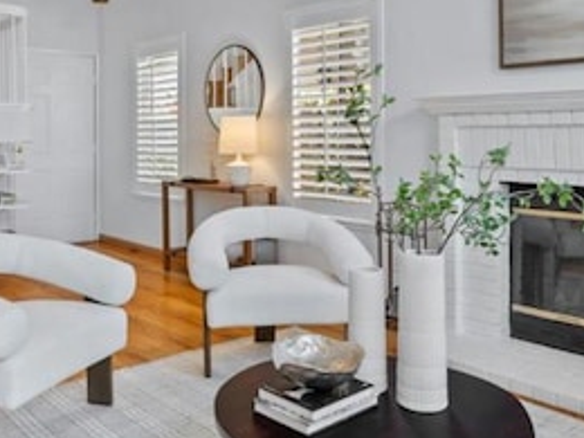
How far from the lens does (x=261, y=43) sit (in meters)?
5.17

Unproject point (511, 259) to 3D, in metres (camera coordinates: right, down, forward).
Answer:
(1.18, 0.20, 3.83)

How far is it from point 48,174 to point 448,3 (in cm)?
447

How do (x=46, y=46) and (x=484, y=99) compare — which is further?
(x=46, y=46)

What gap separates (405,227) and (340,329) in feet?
7.05

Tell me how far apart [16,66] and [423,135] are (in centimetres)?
388

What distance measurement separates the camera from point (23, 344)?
2379mm

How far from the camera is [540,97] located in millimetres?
3395

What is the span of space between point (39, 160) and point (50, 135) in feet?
0.90

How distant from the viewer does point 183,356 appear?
367cm

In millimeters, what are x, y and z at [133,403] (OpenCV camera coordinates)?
(-700, 793, 3035)

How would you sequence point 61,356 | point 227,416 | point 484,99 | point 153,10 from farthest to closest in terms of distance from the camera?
point 153,10
point 484,99
point 61,356
point 227,416

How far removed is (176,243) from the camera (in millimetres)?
6243

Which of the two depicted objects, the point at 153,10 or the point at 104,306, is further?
the point at 153,10

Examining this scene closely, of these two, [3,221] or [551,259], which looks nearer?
[551,259]

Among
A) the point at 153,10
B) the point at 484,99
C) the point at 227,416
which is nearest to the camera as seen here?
the point at 227,416

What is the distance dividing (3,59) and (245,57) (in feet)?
8.45

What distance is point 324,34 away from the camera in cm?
465

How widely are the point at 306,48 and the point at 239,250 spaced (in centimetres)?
167

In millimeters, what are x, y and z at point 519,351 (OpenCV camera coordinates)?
(1152, 660, 3658)

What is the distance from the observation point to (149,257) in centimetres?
629

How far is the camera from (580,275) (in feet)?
11.8

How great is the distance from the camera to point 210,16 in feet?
18.4
